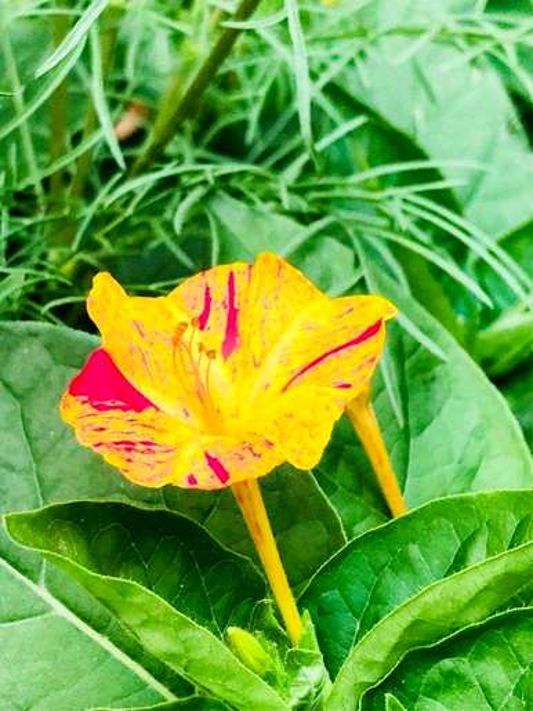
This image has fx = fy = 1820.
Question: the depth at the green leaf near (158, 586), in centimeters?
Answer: The green leaf near (158, 586) sits about 16.8 centimeters away.

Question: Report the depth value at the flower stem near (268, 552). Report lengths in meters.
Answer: The camera is 0.165 meters from the flower stem near (268, 552).

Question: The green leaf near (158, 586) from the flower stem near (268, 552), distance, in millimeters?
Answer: Somewhere around 11 millimeters.

